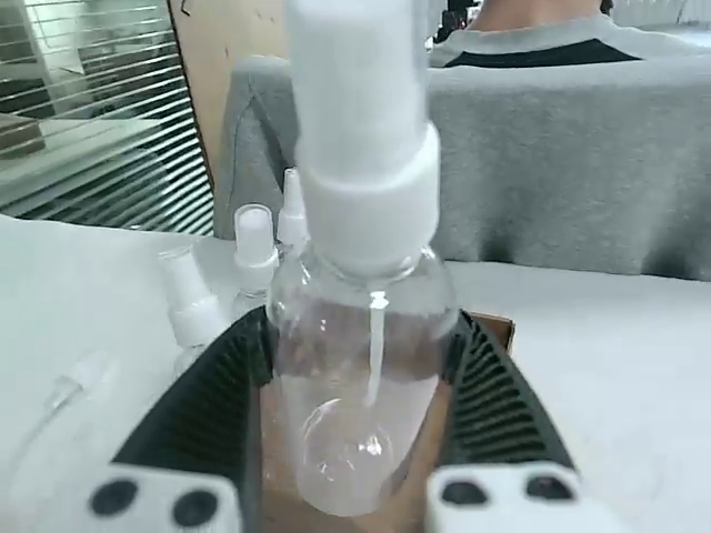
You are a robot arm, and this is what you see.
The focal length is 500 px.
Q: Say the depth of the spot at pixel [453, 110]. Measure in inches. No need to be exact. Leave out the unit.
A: 15
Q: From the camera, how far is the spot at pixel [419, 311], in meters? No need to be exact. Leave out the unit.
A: 0.11
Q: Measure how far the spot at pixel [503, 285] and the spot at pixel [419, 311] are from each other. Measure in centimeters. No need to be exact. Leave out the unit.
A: 36
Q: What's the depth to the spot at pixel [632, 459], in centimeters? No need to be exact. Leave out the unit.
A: 29
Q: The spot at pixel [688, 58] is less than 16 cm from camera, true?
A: No.
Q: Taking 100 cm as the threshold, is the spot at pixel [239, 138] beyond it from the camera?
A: No.
